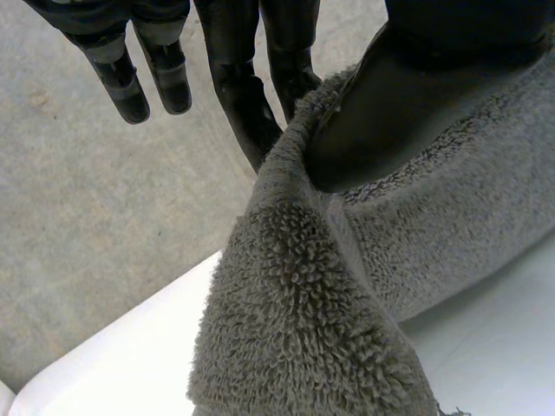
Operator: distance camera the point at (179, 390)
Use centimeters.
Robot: 39.8cm
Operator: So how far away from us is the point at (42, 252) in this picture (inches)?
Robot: 23.9in
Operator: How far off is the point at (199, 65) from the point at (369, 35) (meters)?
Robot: 0.448m
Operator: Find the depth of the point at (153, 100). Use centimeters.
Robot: 65.7cm
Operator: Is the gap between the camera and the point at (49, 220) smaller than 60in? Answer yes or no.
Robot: Yes
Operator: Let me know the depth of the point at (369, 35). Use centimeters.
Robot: 85.0cm
